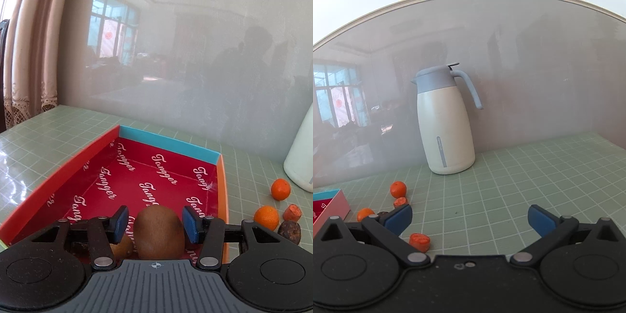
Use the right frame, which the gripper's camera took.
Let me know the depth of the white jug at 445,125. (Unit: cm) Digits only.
40.9
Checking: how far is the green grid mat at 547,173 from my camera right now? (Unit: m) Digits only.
0.368
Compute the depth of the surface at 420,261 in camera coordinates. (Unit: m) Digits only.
0.052
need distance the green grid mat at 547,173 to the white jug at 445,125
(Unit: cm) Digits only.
25.3
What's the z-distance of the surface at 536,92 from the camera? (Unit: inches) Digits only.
20.4
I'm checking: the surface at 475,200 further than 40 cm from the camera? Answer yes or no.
no
